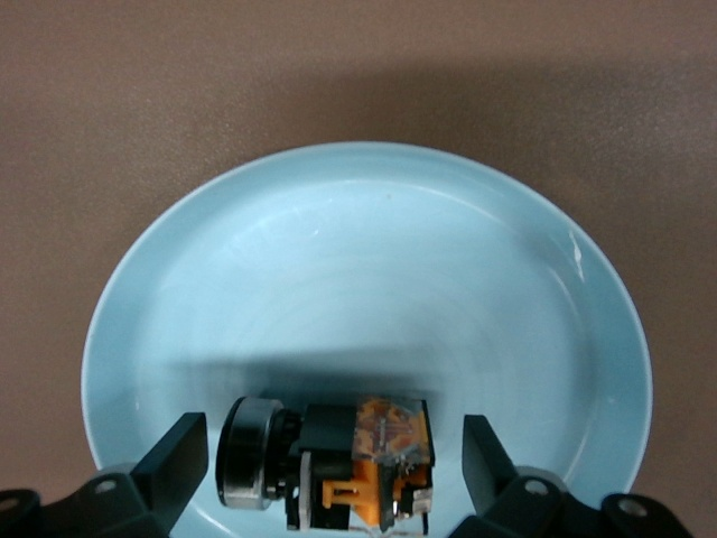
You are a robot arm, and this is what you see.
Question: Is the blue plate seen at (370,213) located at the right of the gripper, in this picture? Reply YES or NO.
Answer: YES

